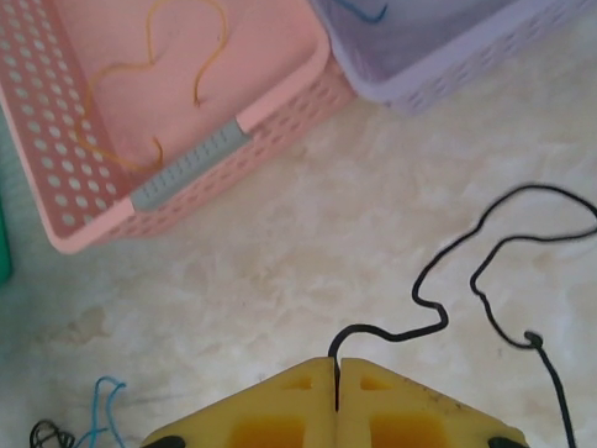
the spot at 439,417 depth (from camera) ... 6.9 centimeters.
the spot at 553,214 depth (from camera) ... 26.7 centimeters.
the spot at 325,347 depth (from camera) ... 31.7 centimeters.
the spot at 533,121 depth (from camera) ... 27.5 centimeters.
